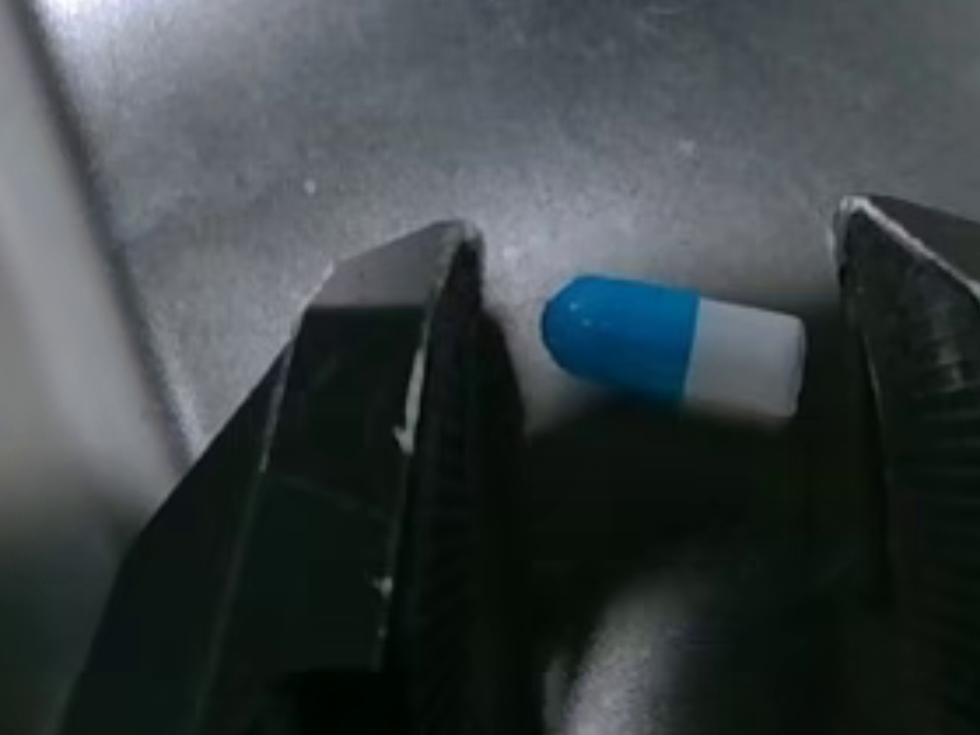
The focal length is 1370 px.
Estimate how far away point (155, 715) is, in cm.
5.9
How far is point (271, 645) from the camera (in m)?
0.061
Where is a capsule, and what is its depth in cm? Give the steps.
Position in the image: (666, 344)
Opposite edges: (544, 314), (798, 377)
Span in the image = sqrt((798 - 544)^2 + (377 - 314)^2) = 262 px
Real span: about 2.0 cm
Distance = focal length * real span / span in the image = 1370 * 2.0 / 262 = 10.5 cm
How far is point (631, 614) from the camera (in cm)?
9.9
